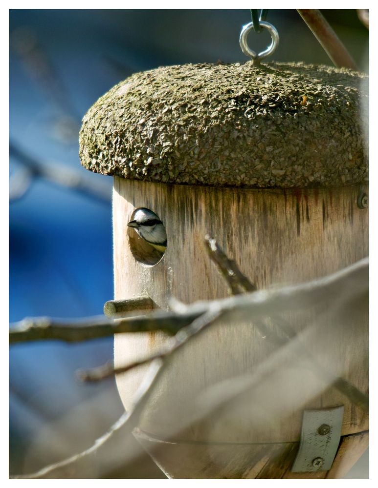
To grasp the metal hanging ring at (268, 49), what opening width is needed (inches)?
0.9 in
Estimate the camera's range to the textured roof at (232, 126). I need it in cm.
51.1 cm
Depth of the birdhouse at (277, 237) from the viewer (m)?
0.537 m
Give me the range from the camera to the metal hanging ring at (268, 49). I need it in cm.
55.0 cm
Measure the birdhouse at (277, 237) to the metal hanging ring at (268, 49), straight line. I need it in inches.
4.6 in
